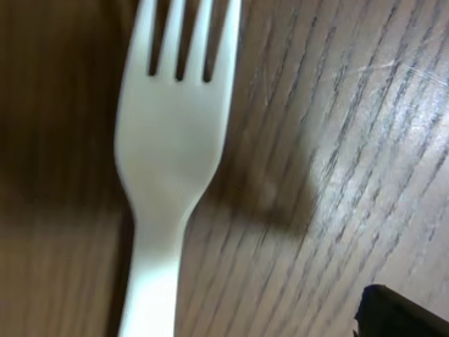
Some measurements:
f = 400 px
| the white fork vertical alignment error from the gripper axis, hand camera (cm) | 4 up |
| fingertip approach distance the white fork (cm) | 2 |
